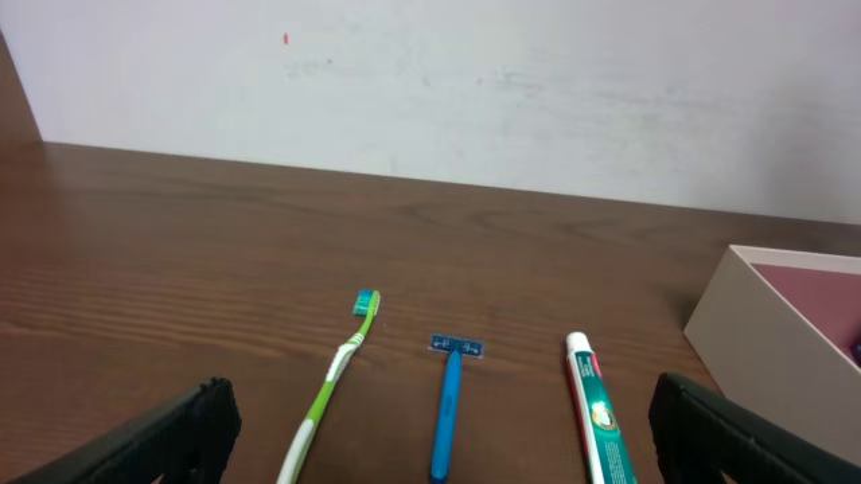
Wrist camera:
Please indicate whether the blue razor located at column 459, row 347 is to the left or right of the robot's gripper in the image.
Right

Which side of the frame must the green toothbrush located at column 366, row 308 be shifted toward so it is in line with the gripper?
Right

